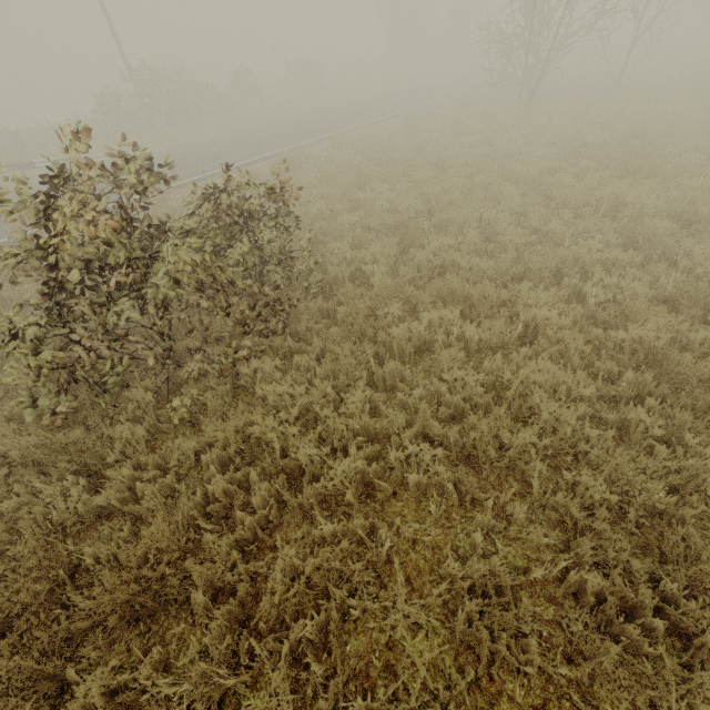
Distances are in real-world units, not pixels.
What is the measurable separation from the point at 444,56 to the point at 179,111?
32.3 m

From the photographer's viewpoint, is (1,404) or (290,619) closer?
(290,619)

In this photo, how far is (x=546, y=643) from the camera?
8.69 feet

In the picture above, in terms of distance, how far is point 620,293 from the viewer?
5371mm

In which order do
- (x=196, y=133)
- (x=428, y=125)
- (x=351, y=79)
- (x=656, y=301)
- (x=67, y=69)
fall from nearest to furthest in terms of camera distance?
(x=656, y=301) → (x=428, y=125) → (x=196, y=133) → (x=351, y=79) → (x=67, y=69)

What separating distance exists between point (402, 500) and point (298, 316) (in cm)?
323

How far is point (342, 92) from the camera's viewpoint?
27938 mm

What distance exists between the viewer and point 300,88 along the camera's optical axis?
30875 millimetres

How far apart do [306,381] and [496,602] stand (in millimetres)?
2960

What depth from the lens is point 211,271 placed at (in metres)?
4.00

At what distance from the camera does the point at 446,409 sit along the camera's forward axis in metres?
4.11

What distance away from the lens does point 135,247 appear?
4.00 m

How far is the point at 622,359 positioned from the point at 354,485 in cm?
391

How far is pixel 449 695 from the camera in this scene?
2391mm

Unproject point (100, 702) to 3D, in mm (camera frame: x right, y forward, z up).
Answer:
(-1724, 2404, -2355)

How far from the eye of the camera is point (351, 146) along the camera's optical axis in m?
14.6

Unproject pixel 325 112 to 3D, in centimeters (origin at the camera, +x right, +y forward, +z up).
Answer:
(-179, 2158, 1473)

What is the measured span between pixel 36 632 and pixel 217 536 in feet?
4.42

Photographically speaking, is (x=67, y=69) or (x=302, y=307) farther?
(x=67, y=69)

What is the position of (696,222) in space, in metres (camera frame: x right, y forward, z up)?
(7.07, 7.36, 2.75)

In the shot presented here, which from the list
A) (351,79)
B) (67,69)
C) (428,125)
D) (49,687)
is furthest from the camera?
(67,69)

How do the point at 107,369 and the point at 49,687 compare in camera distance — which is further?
the point at 107,369

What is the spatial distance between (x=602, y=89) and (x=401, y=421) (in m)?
22.4
